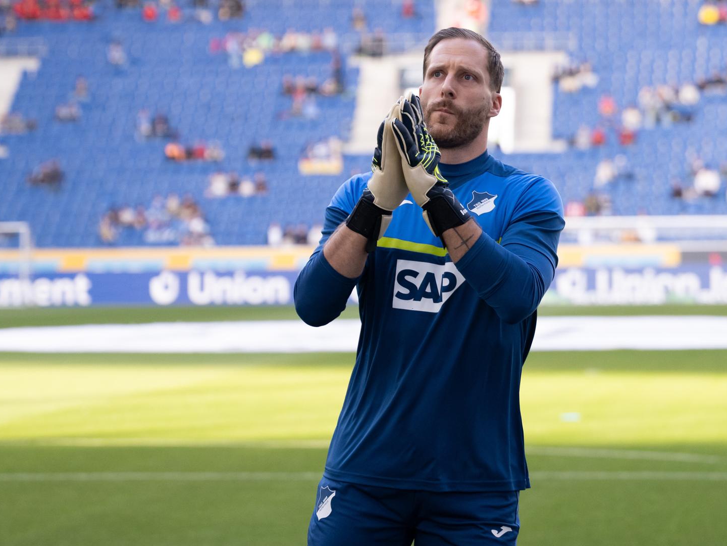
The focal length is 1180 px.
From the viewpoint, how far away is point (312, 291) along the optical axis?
10.5 ft

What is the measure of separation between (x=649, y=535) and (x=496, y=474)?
3.90m

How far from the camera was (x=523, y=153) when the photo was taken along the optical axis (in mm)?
38485

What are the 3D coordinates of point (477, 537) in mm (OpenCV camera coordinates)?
(310, 719, 3216)

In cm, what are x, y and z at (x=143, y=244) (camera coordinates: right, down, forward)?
(-682, -88, 3665)

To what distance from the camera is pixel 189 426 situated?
1134 cm

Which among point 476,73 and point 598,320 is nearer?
point 476,73

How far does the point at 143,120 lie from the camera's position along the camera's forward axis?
41.8 meters

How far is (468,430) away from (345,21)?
42249mm

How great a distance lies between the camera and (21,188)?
3938cm

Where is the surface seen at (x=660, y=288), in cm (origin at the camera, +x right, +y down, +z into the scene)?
(731, 38, 2913)

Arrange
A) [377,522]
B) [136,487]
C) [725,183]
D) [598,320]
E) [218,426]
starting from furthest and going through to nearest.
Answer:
[725,183] → [598,320] → [218,426] → [136,487] → [377,522]

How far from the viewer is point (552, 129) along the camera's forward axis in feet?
130

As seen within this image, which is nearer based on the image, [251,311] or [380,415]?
[380,415]

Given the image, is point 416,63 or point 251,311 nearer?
point 251,311

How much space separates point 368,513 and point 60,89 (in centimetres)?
4181

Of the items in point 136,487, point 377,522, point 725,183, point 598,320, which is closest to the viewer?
point 377,522

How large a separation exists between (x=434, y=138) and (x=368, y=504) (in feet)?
3.43

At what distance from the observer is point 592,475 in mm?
8706

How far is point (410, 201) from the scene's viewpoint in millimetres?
3384

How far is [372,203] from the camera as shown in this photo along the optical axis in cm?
308

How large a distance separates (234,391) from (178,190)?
83.8 ft

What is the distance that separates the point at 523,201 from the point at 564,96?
37933mm
